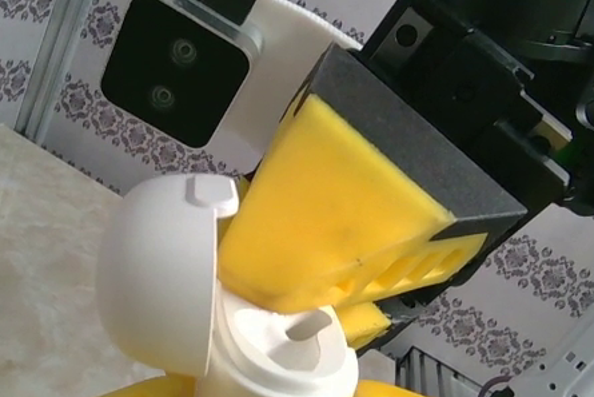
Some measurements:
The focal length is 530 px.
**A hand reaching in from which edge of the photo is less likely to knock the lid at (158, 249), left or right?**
right

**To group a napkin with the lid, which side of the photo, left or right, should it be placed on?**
left

